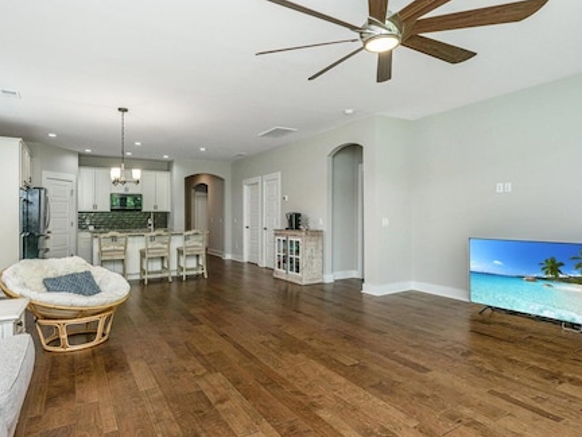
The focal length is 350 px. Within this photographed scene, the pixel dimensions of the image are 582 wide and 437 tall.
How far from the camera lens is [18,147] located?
4862 millimetres

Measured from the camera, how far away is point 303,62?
3469 mm

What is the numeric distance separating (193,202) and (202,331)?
8803 mm

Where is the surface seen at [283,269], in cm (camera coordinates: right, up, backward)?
(-17, -100, -674)

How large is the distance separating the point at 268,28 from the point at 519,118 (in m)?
3.40

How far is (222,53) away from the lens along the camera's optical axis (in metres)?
3.23

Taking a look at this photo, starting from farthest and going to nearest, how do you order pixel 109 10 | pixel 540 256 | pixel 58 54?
pixel 540 256 > pixel 58 54 > pixel 109 10

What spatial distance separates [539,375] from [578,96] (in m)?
3.08

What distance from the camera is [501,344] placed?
334 centimetres

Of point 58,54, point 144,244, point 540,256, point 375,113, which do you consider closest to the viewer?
point 58,54

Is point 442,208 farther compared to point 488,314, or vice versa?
point 442,208

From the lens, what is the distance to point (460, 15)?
2.20 metres

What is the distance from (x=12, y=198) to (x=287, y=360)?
4.69 meters

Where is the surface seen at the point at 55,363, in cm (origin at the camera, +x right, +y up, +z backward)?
(-195, -120, -271)

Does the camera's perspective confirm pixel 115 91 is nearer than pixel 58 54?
No

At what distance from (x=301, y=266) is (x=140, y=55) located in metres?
4.08

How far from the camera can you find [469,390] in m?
2.43

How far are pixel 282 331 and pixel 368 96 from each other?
305 cm

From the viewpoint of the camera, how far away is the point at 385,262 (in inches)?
216

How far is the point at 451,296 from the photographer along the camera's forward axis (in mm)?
5182

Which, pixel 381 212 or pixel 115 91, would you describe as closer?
pixel 115 91

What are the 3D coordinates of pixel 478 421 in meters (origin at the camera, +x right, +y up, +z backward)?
(1.10, -1.20, -2.06)

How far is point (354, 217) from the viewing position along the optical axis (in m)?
6.94
